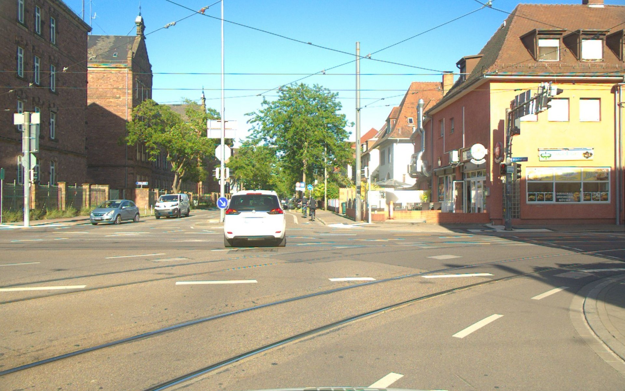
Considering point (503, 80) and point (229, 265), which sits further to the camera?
point (503, 80)

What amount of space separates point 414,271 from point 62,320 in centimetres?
677

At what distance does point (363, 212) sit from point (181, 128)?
132 feet

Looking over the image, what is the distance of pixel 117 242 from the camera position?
17.7 meters

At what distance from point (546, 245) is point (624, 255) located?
114 inches

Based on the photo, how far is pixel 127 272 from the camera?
1054 cm

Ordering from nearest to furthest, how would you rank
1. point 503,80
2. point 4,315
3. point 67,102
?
1. point 4,315
2. point 503,80
3. point 67,102

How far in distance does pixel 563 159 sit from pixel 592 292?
69.8 ft

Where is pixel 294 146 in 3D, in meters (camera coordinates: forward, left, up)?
(66.54, 2.92, 5.55)

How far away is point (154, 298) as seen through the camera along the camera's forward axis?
7.77 metres

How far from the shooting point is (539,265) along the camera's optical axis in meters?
12.0

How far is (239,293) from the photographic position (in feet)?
27.2

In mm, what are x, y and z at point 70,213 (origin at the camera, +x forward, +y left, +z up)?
(41634, 19616, -1583)

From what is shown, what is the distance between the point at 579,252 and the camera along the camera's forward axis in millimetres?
14664

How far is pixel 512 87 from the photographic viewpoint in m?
27.4

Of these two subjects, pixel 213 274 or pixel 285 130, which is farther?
pixel 285 130

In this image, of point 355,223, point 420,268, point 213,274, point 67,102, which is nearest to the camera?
point 213,274

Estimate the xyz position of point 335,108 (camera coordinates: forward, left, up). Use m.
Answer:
(66.14, -2.22, 10.00)

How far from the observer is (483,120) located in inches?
1137

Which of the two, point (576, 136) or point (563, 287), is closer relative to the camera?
point (563, 287)

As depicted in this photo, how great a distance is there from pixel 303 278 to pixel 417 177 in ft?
118

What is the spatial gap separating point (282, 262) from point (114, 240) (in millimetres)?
8680

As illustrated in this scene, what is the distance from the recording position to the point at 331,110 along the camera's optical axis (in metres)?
65.8
